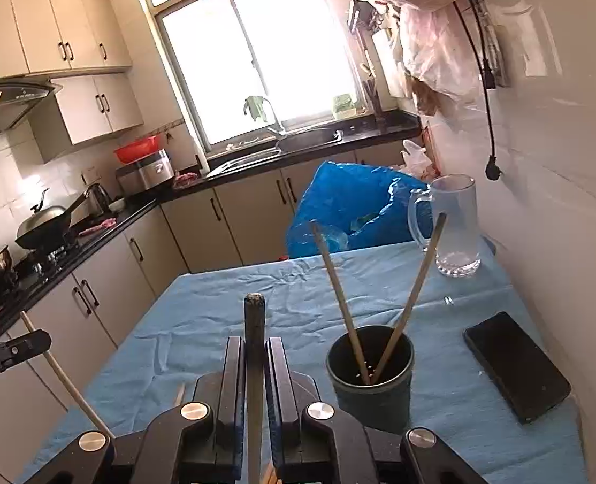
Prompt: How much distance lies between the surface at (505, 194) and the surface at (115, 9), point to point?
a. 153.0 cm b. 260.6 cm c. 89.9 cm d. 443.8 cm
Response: b

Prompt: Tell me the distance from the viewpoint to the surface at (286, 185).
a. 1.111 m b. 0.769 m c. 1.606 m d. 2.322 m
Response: c

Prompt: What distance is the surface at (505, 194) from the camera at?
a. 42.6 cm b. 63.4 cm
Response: b

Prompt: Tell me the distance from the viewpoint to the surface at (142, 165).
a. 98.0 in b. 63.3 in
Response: b

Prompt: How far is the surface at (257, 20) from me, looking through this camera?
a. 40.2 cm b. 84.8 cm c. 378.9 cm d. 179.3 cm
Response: d

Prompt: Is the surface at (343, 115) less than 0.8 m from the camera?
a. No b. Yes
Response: a

